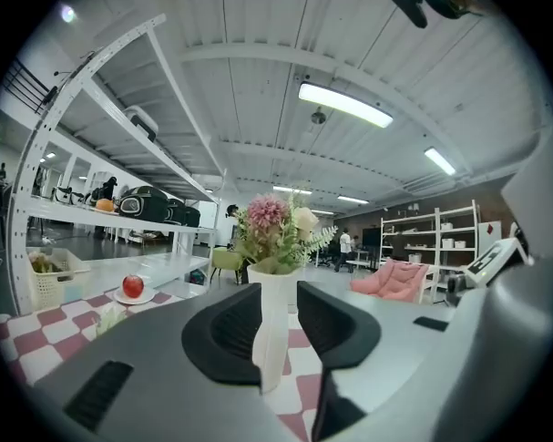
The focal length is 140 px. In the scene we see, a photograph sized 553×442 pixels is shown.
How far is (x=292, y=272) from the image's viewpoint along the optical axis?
0.198m

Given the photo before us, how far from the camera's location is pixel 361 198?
14.605 feet

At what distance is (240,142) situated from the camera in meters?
2.632

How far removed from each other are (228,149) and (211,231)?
1.893m

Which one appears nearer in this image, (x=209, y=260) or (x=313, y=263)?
(x=209, y=260)

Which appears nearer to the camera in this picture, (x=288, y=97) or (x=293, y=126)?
(x=288, y=97)

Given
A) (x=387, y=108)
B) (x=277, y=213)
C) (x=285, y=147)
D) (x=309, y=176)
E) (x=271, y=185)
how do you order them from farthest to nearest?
(x=271, y=185) → (x=309, y=176) → (x=285, y=147) → (x=387, y=108) → (x=277, y=213)

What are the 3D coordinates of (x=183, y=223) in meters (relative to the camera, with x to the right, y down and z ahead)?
(-1.013, 0.034, 1.339)

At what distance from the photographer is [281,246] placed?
0.188 meters

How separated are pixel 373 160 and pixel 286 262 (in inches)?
140.11

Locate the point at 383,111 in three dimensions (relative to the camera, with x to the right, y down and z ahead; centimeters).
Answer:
(124.5, -127.5, 108.5)

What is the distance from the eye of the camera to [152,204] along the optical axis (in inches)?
30.19

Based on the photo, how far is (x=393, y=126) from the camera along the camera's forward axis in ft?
5.007

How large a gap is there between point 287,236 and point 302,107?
2249 millimetres

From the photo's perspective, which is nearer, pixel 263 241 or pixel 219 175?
pixel 263 241

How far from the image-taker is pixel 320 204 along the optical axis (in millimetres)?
5137

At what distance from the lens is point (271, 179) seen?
450.2cm

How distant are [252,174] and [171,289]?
3685mm

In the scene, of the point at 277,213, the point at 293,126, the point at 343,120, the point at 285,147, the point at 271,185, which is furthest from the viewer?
the point at 271,185

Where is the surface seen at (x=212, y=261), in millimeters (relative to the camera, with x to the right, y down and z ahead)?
(-1175, 744, 2361)

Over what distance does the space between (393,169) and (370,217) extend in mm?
2502

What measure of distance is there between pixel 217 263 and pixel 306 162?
279.0cm

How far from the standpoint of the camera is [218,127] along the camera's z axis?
2155 millimetres
